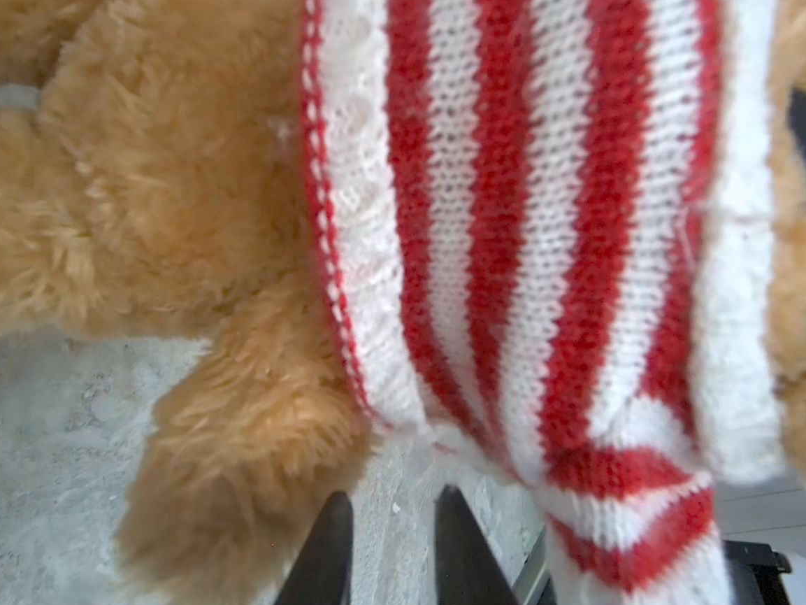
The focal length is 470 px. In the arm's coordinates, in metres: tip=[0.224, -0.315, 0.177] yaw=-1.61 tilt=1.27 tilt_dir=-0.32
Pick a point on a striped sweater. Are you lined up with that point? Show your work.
Striped sweater: at (539, 34)
Where the gripper would land if it went straight down: (106, 594)
Gap right in the picture ≈ -0.035 m (as if seen from straight overhead; perspective puts the point's pixel right of the landing spot)
Gap up in the picture ≈ 0.038 m
Picture right, in the arm's axes = (cos(yaw), sin(yaw)) = (cos(-1.61), sin(-1.61)) = (-0.039, -0.999)
Picture up, in the arm's axes = (-sin(yaw), cos(yaw)) = (0.999, -0.039)
Move = gap right · picture right + gap up · picture up = -0.035 · (-0.039, -0.999) + 0.038 · (0.999, -0.039) = (0.039, 0.033) m
Goal = tip + move = (0.224, -0.315) + (0.039, 0.033) = (0.263, -0.282) m
Length of the move = √(0.039² + 0.033²) = 0.051 m
Lined up (within 0.02 m)? 0.051 ≥ 0.02, so no
